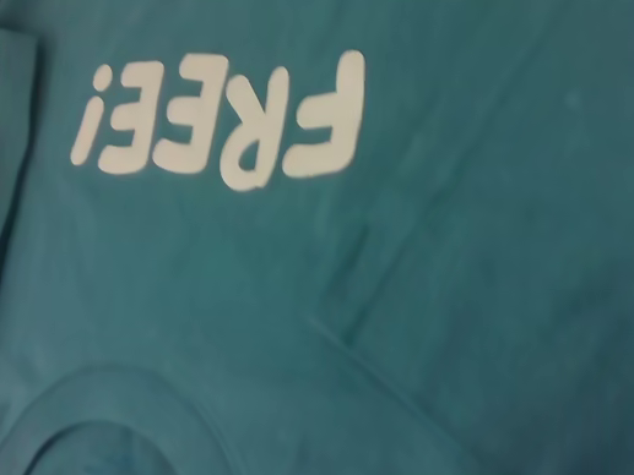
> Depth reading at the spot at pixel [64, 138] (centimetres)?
Approximately 39.3 cm.
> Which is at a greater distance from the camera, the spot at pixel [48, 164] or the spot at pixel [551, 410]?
The spot at pixel [48, 164].
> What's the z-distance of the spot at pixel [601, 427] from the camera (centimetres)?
Approximately 20.6 cm.
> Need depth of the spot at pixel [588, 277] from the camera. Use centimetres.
Approximately 21.6 cm.
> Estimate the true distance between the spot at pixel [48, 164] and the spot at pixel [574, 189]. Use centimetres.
Approximately 28.0 cm.
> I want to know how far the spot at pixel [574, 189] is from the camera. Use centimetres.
Approximately 22.3 cm.
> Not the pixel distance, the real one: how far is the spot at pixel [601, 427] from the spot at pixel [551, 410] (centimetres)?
Approximately 1.4 cm.
